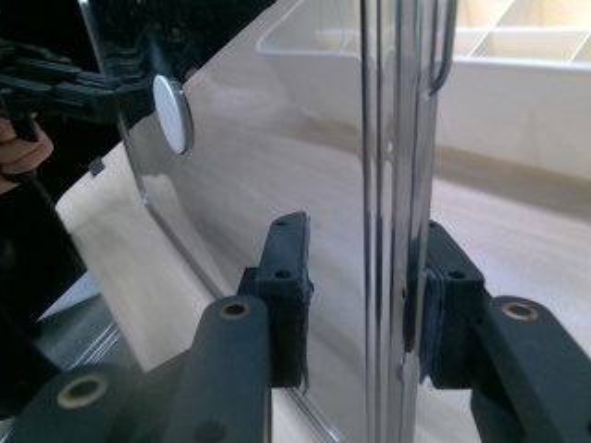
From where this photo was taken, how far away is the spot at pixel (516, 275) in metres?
0.191 m
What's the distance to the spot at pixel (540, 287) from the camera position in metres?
0.182 m
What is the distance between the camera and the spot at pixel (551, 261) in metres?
0.187 m
